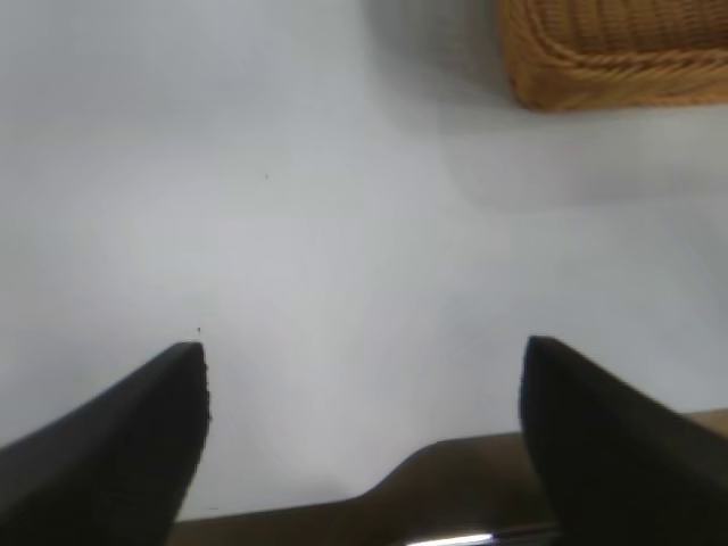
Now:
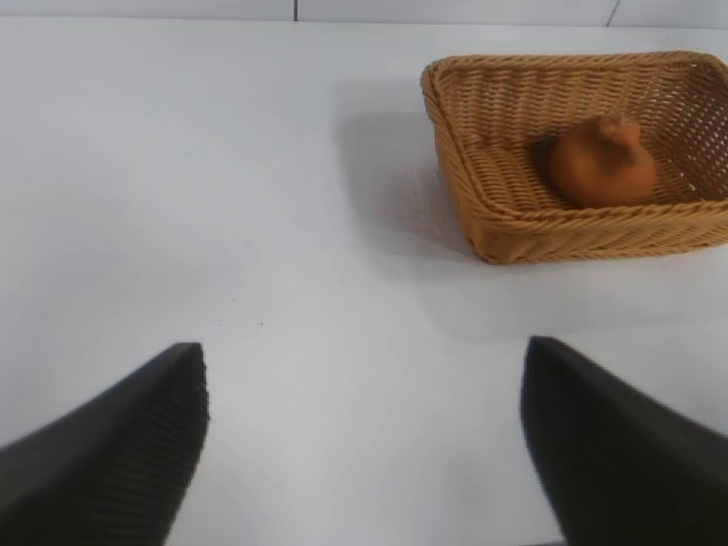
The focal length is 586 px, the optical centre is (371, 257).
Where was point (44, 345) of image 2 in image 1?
[20, 203]
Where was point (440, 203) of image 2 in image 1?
[479, 27]
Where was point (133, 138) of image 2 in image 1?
out of view
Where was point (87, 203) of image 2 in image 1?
[47, 21]
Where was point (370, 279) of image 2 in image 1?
[390, 127]
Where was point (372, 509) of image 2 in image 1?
[387, 387]
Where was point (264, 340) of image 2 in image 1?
[269, 201]
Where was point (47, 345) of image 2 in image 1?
[23, 203]
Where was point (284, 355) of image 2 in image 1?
[292, 219]
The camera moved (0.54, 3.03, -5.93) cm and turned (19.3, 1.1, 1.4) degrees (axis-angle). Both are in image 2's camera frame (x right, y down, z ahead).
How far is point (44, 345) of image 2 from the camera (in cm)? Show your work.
Match in image 1: (20, 203)
Lens distortion: small
With the camera's turn undone = (20, 203) rotated by (-19.3, -1.1, -1.4) degrees = (-5, 413)
Shift in y = 413 - 345 = 68 px
Pixels from centre = 413 - 257 = 156 px
Depth = (focal length · move down - pixels from centre · move ahead) / shift = (586 · 3.03 - 156 · (-5.93)) / 68 = (1775.58 - (-925.08)) / 68 = 2700.66 / 68 = 39.7 cm
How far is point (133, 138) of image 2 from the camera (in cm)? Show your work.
Match in image 1: out of view, so can't triangulate
Depth ≈ 52.0 cm
